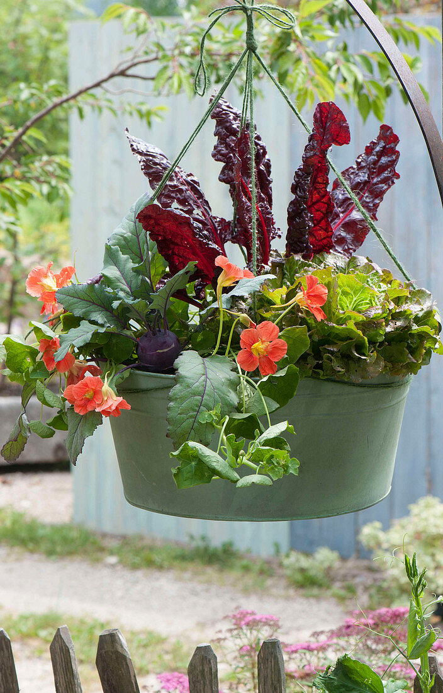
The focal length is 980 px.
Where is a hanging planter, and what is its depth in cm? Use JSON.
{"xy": [316, 445], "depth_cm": 119.1}
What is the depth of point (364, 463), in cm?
123.2
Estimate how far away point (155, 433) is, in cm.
119.8
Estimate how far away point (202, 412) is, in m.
1.081
